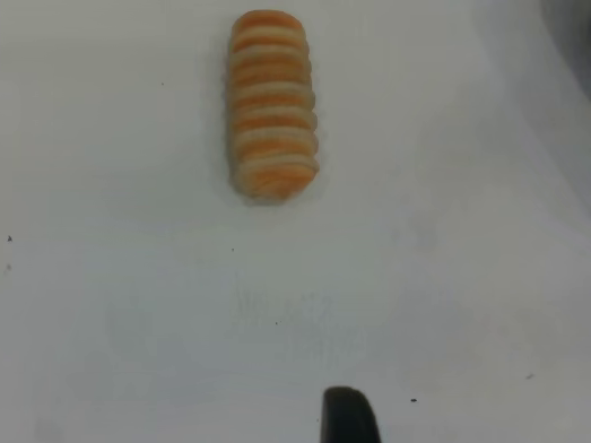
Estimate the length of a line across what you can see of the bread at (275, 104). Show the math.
Actual size ≈ 6.1 cm
Endpoints: (228, 107), (313, 103)
Size in the image = √((313 − 228)² + (107 − 103)²) = 85 px
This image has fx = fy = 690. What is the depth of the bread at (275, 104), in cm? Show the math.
Depth = focal length × actual size / size in the image = 690 × 6.1 / 85 = 49.5 cm
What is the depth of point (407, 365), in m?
0.486
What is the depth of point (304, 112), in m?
0.491
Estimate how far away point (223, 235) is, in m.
0.498
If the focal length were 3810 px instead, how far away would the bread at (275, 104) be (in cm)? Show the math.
Depth = focal length × actual size / size in the image = 3810 × 6.1 / 85 = 273.4 cm
